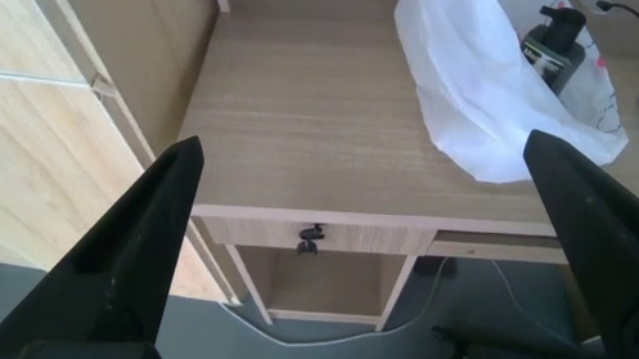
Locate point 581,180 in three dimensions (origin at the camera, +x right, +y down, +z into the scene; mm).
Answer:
(64, 0, 105)

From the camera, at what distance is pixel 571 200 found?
0.11 m

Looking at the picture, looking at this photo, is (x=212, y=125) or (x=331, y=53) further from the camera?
(x=331, y=53)

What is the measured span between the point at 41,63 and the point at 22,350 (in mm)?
405

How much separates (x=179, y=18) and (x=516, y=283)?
1038 mm

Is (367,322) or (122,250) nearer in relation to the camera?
(122,250)

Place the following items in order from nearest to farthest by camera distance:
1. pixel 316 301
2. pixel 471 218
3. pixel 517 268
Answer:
1. pixel 471 218
2. pixel 316 301
3. pixel 517 268

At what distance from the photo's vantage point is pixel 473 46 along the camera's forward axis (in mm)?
459

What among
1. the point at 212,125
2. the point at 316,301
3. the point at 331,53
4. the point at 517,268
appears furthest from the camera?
the point at 517,268

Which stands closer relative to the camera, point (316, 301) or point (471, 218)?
point (471, 218)

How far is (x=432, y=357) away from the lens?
1.05 m

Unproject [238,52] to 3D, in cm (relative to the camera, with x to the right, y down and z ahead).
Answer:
(-11.5, -17.5, 58.6)

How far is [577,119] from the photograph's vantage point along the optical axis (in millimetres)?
504

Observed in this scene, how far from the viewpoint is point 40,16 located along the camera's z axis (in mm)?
339

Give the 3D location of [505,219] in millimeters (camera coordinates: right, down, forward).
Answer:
(196, 43, 455)

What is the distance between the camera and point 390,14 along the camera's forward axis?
0.64 meters

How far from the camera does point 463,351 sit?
105.6 centimetres

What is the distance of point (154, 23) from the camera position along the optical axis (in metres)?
0.48

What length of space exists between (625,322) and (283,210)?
0.39 meters

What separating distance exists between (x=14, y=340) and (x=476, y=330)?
115.5cm

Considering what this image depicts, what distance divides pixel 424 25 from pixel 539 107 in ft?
0.52

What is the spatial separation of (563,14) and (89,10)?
1.511ft

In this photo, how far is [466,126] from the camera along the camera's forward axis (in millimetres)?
453
